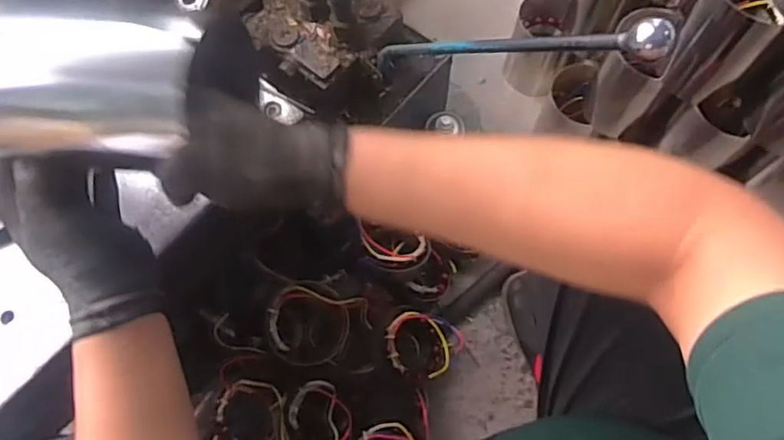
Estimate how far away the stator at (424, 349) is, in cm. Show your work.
Endpoints: (386, 345), (464, 345)
Real size ≈ 12.0 cm
Size in the image = 464 − 386 = 78 px
Focal length ≈ 580 px
Depth = focal length × real size ÷ size in the image = 580 × 12.0 ÷ 78 = 89.2 cm
